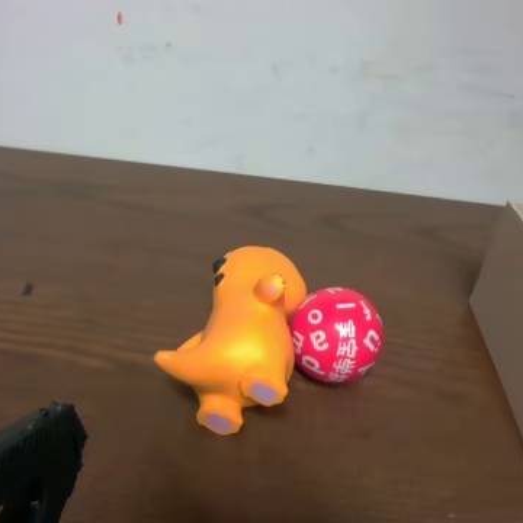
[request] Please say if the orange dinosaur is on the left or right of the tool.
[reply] Left.
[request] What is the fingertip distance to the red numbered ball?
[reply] Estimated at 19.8 centimetres.
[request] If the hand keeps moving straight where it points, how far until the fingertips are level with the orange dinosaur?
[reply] Roughly 13.3 centimetres ahead of the tips.
